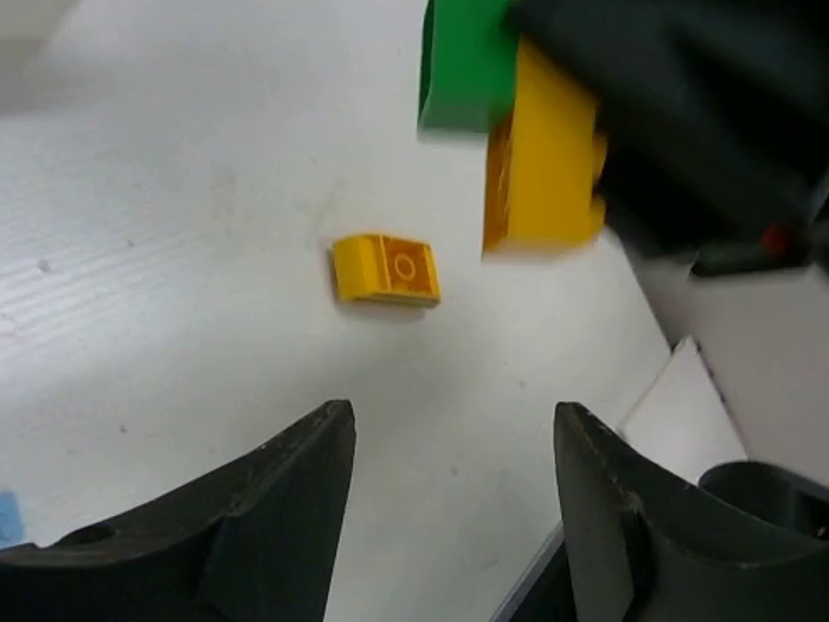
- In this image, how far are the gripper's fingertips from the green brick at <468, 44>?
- approx. 0.088 metres
